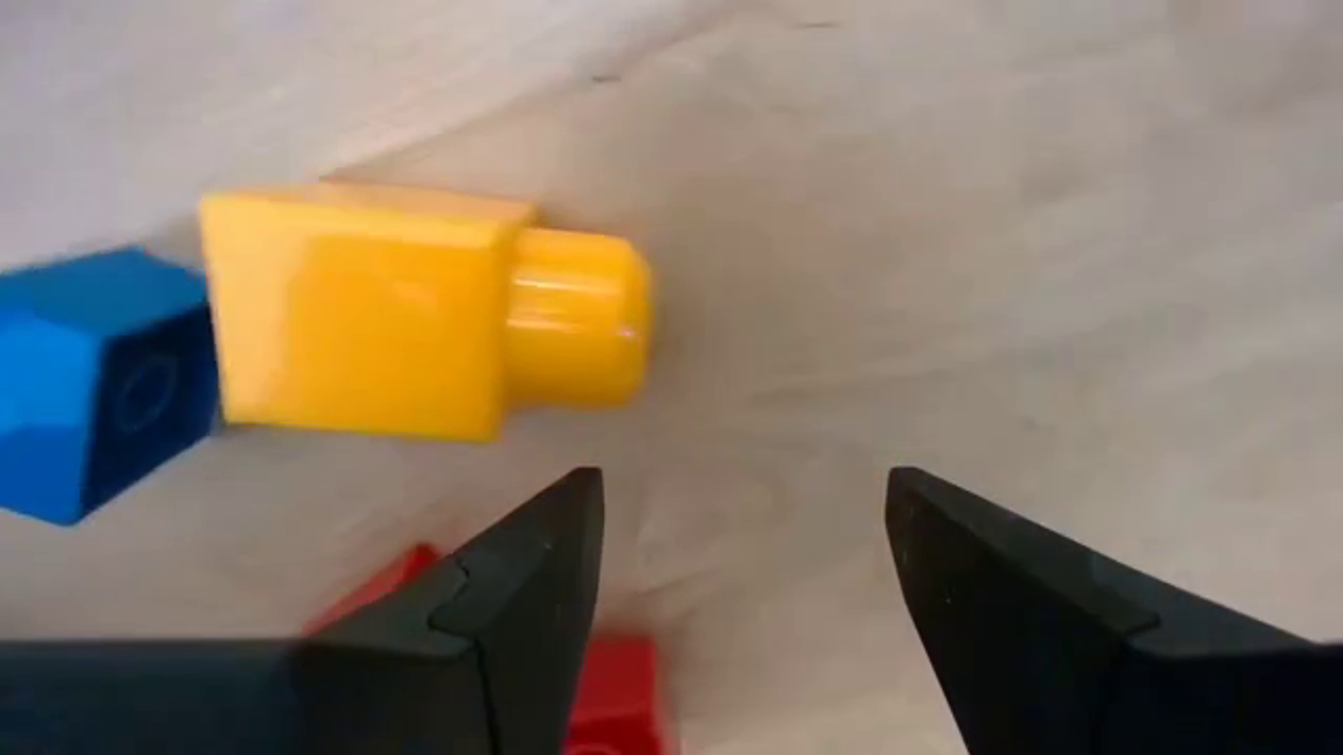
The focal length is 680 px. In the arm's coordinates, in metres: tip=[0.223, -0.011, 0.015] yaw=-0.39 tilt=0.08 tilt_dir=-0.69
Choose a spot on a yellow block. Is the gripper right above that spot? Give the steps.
Yellow block: at (416, 313)
Going straight down, the gripper lands at: (718, 432)
Offset right in the image ≈ -0.046 m
Offset up in the image ≈ 0.032 m
Image right, in the arm's axes = (cos(yaw), sin(yaw)) = (cos(-0.39), sin(-0.39)) = (0.925, -0.380)
Image up, in the arm's axes = (-sin(yaw), cos(yaw)) = (0.380, 0.925)
Move = offset right × image right + offset up × image up = -0.046 × (0.925, -0.380) + 0.032 × (0.380, 0.925) = (-0.030, 0.047) m
Target = tip + move = (0.223, -0.011) + (-0.030, 0.047) = (0.193, 0.036) m
Length of the move = √((-0.030)² + 0.047²) = 0.056 m
Lined up (within 0.02 m)? 0.056 ≥ 0.02, so no
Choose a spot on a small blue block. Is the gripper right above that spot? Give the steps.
Small blue block: at (110, 374)
Going straight down, the gripper lands at: (718, 432)
Offset right in the image ≈ -0.092 m
Offset up in the image ≈ 0.024 m
Image right, in the arm's axes = (cos(yaw), sin(yaw)) = (cos(-0.39), sin(-0.39)) = (0.925, -0.380)
Image up, in the arm's axes = (-sin(yaw), cos(yaw)) = (0.380, 0.925)
Move = offset right × image right + offset up × image up = -0.092 × (0.925, -0.380) + 0.024 × (0.380, 0.925) = (-0.076, 0.057) m
Target = tip + move = (0.223, -0.011) + (-0.076, 0.057) = (0.147, 0.046) m
Length of the move = √((-0.076)² + 0.057²) = 0.095 m
Lined up (within 0.02 m)? 0.095 ≥ 0.02, so no
